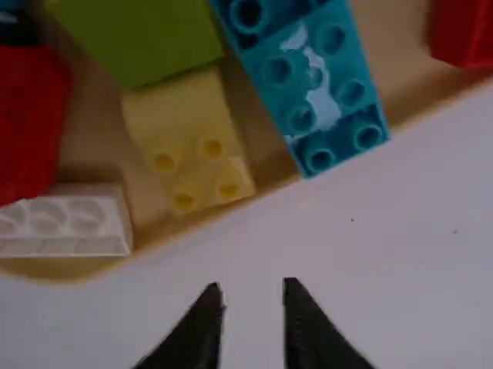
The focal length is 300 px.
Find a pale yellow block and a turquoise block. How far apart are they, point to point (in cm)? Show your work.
Pale yellow block: pixel (189, 146), depth ~ 9.8 cm
Turquoise block: pixel (308, 84), depth ~ 8.8 cm
Gap across the image ~ 4.0 cm
Depth gap = 9.8 - 8.8 = 1.0 cm
Total distance = sqrt(gap across the image**2 + depth gap**2) = sqrt(4.0**2 + 1.0**2) = 4.1 cm
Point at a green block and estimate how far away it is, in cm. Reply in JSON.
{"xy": [139, 38], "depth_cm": 7.6}
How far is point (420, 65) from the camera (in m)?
0.10
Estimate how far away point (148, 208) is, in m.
0.13
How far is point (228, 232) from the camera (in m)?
0.15
